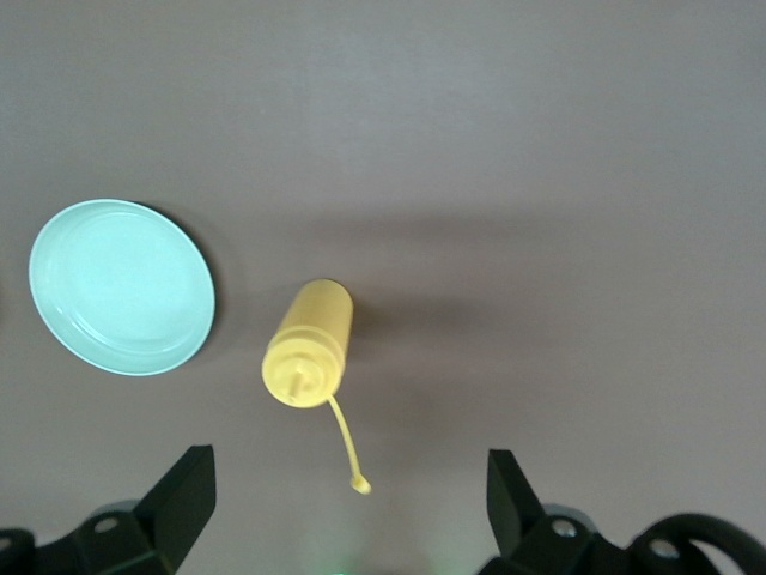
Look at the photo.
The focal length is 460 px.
[INFO] the yellow squeeze bottle left-right relation to gripper: Left
[INFO] remaining stroke from the gripper tips to the yellow squeeze bottle: 18.9cm
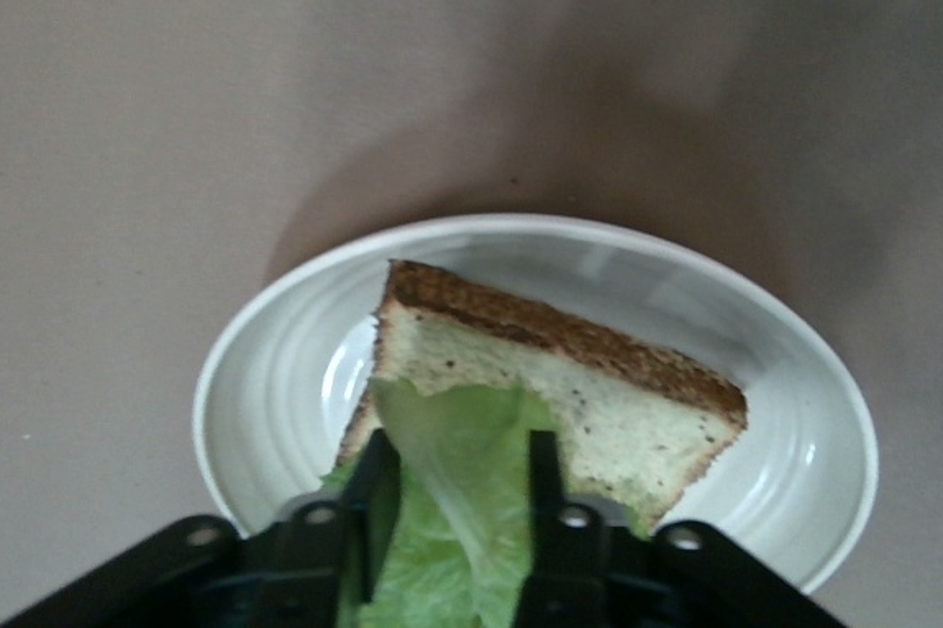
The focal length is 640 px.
[INFO] the slice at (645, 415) left-right relation to gripper: Right
[INFO] remaining stroke from the gripper tips to the slice: 1.5cm
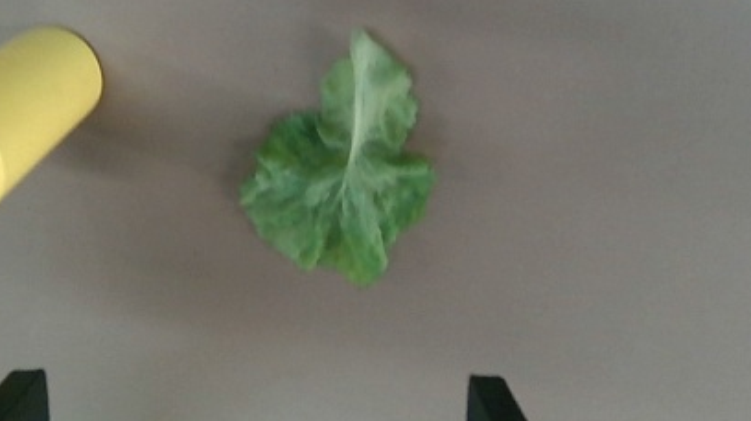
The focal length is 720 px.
[INFO] the green lettuce leaf left-right relation to gripper: Right
[INFO] remaining stroke from the gripper tips to the green lettuce leaf: 29.0cm
